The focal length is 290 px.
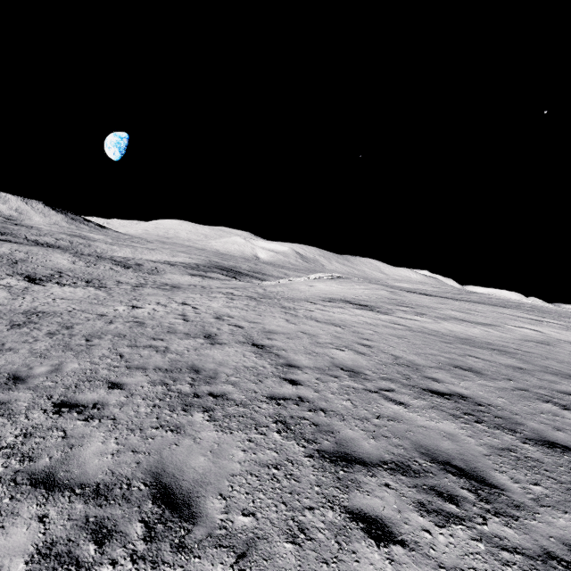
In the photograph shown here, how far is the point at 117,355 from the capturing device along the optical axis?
858cm

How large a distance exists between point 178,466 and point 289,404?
259 centimetres

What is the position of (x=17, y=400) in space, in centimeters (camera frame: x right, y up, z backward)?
(-533, -228, -567)

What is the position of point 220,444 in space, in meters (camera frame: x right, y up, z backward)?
(-1.04, -2.56, -4.58)

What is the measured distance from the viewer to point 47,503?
3.30 m

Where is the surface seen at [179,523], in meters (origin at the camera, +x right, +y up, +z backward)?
(-1.17, -2.64, -3.17)

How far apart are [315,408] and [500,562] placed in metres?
3.44

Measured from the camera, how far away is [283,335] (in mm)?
12117

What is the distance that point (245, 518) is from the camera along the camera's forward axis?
328 cm

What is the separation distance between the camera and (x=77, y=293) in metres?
23.9

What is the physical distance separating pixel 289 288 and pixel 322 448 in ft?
85.3

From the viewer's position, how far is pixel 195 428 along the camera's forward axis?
4980 millimetres

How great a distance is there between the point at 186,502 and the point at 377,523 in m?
2.29

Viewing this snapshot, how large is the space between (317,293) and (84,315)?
59.0ft

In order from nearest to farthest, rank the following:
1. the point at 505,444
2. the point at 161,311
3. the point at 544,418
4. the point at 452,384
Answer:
1. the point at 505,444
2. the point at 544,418
3. the point at 452,384
4. the point at 161,311

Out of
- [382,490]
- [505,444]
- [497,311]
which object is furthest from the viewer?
[497,311]

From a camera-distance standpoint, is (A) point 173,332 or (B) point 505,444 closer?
(B) point 505,444

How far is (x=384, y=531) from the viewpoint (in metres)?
3.24

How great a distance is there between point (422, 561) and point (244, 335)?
30.5 ft

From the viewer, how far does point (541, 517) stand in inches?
141

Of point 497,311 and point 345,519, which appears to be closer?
point 345,519

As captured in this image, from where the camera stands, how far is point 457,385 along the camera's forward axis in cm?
782
